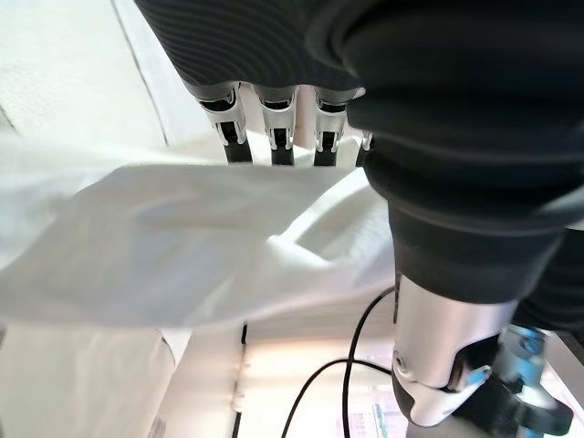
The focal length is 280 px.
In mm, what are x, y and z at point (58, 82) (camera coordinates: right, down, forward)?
(-426, -269, 496)

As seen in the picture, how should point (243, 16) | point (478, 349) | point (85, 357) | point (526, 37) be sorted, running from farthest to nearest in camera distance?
point (85, 357), point (478, 349), point (243, 16), point (526, 37)

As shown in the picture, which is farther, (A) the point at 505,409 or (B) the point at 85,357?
(B) the point at 85,357

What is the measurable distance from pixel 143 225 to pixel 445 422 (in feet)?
0.63

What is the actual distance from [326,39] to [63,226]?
12.7 centimetres

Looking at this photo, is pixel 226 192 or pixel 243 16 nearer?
pixel 243 16

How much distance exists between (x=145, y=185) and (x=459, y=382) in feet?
0.47

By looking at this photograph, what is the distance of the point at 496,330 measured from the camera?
0.08 meters

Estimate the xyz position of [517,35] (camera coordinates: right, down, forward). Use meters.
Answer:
(0.031, -0.029, 0.040)

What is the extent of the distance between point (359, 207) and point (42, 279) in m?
0.14

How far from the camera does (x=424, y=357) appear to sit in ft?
0.31

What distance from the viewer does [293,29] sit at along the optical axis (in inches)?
2.37

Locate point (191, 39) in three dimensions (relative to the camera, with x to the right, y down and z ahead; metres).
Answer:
(-0.029, -0.052, 0.075)

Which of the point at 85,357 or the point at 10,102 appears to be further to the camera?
the point at 85,357

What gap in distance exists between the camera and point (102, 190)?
0.402 ft

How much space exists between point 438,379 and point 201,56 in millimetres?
126

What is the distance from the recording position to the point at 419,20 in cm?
4.3

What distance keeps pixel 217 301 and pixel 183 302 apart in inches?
0.63

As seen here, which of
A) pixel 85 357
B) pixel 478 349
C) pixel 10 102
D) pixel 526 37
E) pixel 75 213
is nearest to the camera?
pixel 526 37

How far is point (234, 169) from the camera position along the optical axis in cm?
13.8

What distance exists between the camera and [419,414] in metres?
0.12

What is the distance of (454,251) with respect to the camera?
2.61 inches

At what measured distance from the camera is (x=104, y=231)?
0.12 meters
